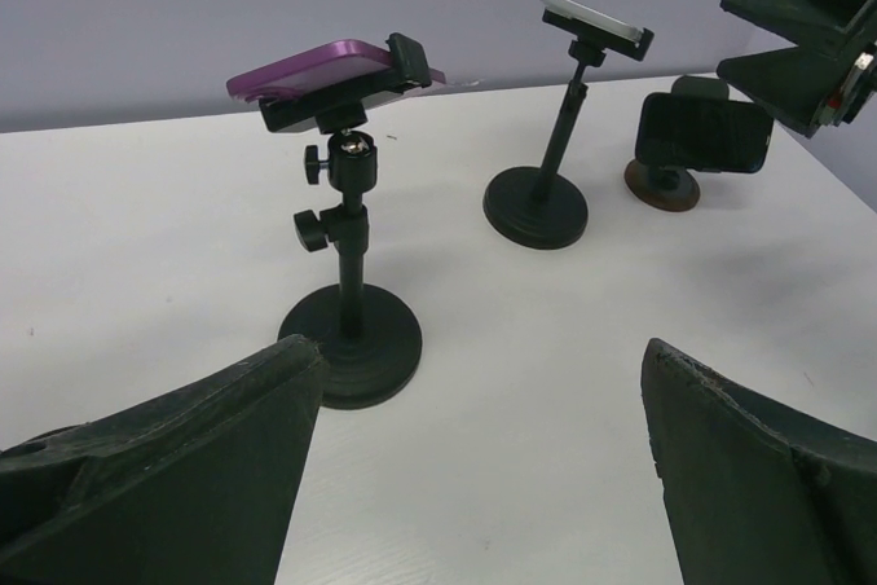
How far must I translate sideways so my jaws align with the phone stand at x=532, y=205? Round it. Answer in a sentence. With respect to the gripper tips, the lateral displacement of the phone stand at x=532, y=205 is 4 centimeters to the right.
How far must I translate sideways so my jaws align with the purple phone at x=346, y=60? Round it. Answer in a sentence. With respect to the gripper tips, the lateral displacement of the purple phone at x=346, y=60 is 6 centimeters to the left.
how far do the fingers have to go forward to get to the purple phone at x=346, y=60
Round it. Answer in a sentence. To be level with the purple phone at x=346, y=60, the gripper must still advance 15 centimeters.
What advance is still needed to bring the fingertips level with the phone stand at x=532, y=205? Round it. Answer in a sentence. Ignoring sideways offset, the phone stand at x=532, y=205 is ahead of the fingertips along the tool axis by 35 centimeters.
